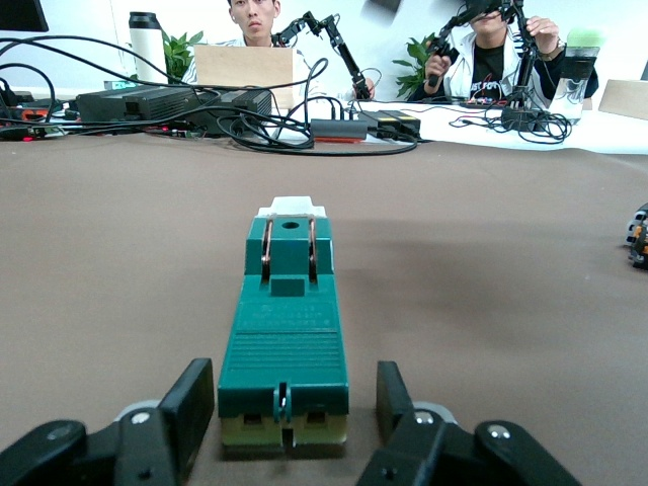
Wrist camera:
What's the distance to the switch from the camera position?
156 millimetres.

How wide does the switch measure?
43 millimetres.

